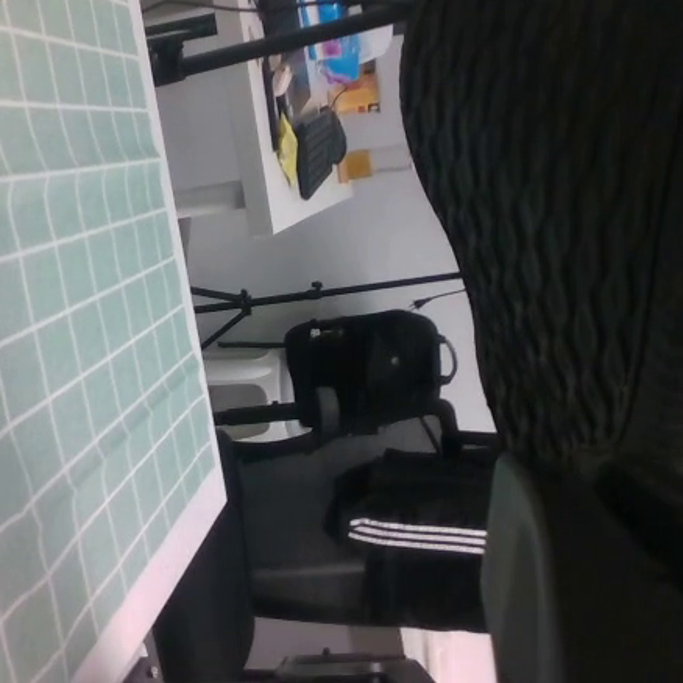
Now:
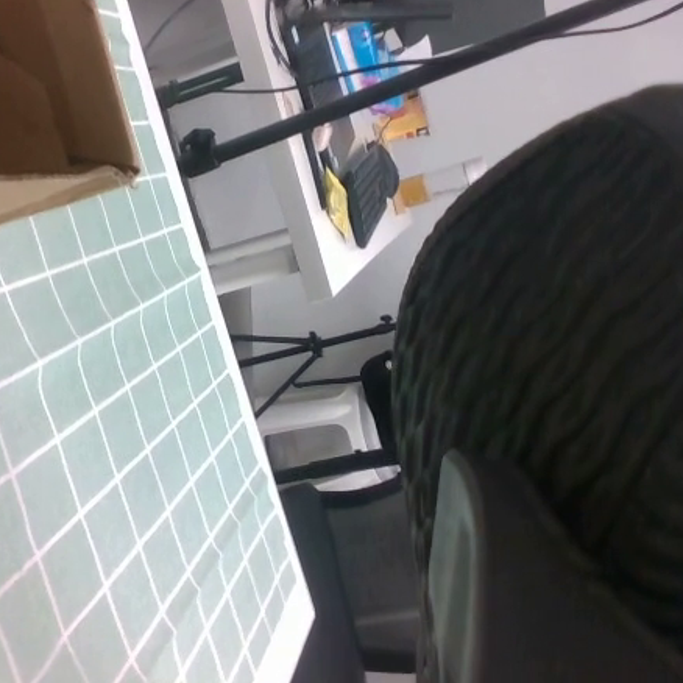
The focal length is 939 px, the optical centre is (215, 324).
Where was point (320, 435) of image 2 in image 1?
[239, 392]
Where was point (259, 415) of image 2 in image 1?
hidden
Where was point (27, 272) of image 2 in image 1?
[7, 94]
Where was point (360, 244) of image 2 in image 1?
[304, 195]
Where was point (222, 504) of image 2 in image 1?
[156, 371]
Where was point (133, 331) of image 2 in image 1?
[95, 187]
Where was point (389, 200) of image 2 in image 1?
[334, 166]
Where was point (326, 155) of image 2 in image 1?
[283, 101]
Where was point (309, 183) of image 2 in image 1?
[264, 122]
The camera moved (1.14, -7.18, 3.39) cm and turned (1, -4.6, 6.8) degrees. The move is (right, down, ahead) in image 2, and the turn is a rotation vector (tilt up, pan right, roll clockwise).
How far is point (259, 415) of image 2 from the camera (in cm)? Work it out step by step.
Same point in image 1: hidden, so can't triangulate
Depth by eye ≈ 217.6 cm
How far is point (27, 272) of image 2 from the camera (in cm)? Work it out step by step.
Same point in image 1: (7, 94)
Lens distortion: small
Corrected for the turn = (7, 94) rotated by (-1, 4.6, -6.8) degrees = (61, 136)
Disparity in y = 136 − 272 = -136 px
Pixels from centre = 136 − 324 = -188 px
Depth = (focal length × move down − pixels from centre × move ahead) ÷ disparity = (939 × (-7.18) − (-188) × 3.39) ÷ (-136) = (-6742.02 − (-637.32)) ÷ (-136) = -6104.7 ÷ (-136) = 44.9 cm
